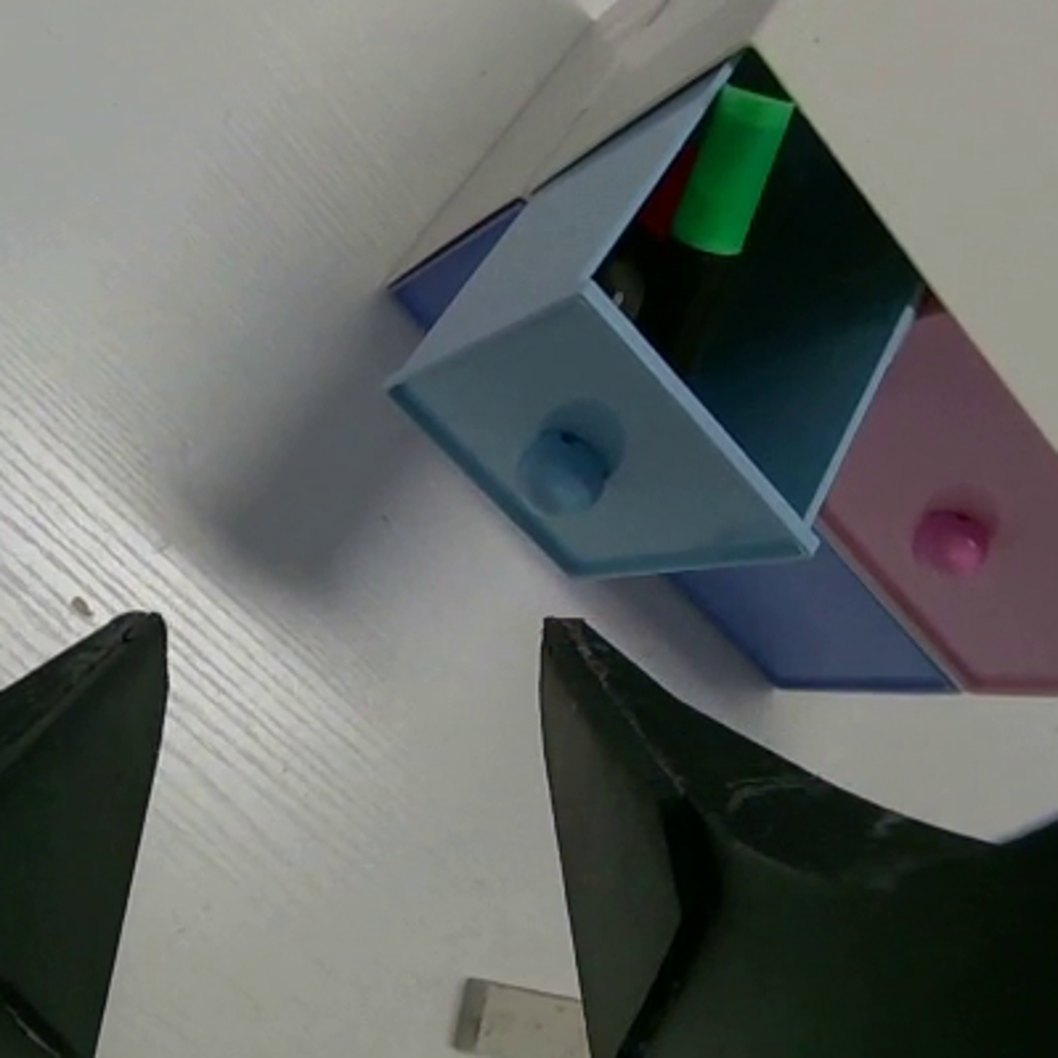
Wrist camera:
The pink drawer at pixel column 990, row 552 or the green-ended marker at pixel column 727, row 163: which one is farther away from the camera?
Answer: pink drawer
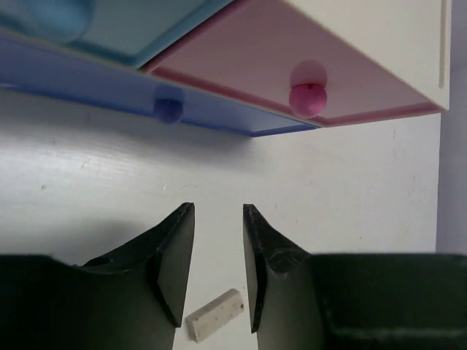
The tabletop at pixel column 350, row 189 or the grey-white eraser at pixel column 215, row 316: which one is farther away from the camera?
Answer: tabletop
